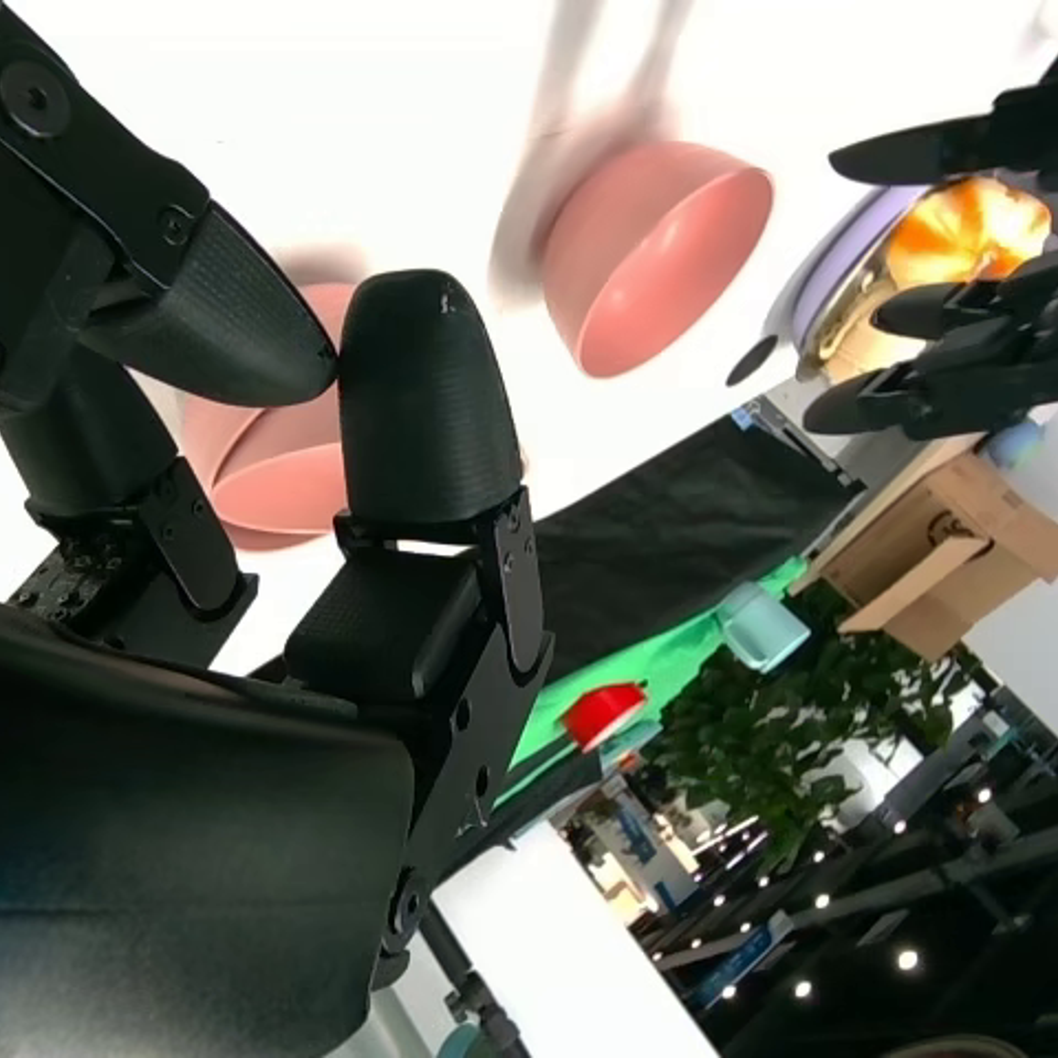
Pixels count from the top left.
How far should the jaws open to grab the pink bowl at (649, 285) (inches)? 3.9 in
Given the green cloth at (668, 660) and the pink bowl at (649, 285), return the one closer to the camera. the pink bowl
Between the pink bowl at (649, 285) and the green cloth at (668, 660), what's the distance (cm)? 73.0 cm
